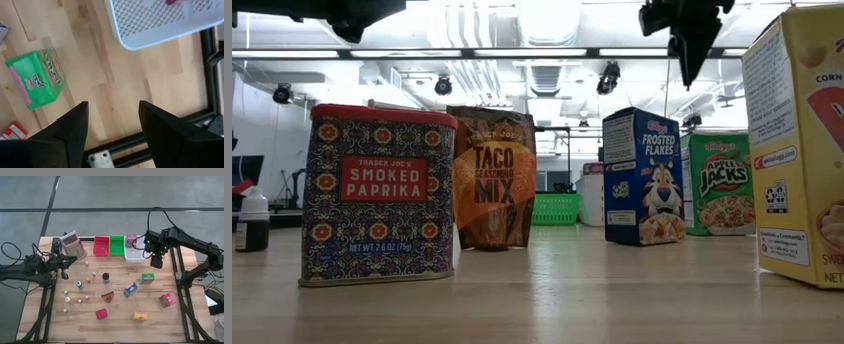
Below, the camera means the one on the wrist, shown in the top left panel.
### Pick the farther one: pixel (85,39) or the green box at (36,79). Return JSON.
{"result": "pixel (85,39)"}

### Hey, which is nearer the camera, pixel (167,140) or pixel (29,136)? Return JSON.
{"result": "pixel (167,140)"}

### Could you check if pixel (7,33) is closer to the camera than 0.36 m? Return JSON.
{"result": true}

### Give me the range from the camera to pixel (99,40). Answer in m. Return JSON.
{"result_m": 0.314}

### camera to pixel (44,12) distance pls
Answer in m. Return JSON.
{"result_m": 0.282}

